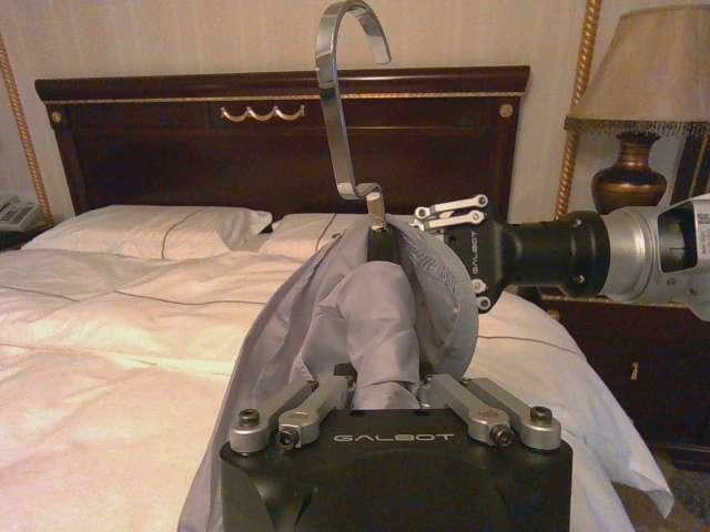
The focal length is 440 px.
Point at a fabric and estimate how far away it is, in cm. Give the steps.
Pixel: (144, 232)
Edges: (50, 229), (256, 234)
Size in pixels = √((256 − 50)² + (234 − 229)²) = 206 px
Real size ≈ 76.9 cm
Distance = focal length × real size ÷ size in pixels = 440 × 76.9 ÷ 206 = 164.3 cm
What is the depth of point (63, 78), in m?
1.87
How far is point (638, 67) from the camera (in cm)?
122.0
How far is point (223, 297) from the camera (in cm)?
103.0
